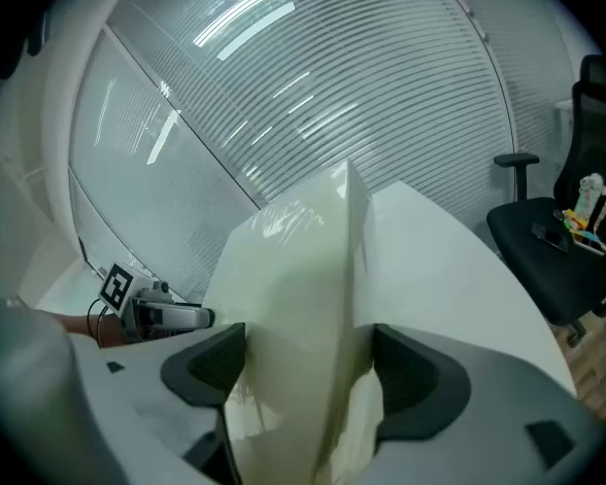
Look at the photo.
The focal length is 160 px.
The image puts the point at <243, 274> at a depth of 0.137 m.
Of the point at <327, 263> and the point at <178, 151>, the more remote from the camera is the point at <178, 151>.
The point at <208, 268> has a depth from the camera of 0.777 m.
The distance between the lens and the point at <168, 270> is 0.839 m.
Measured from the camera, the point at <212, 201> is 0.551 m away.
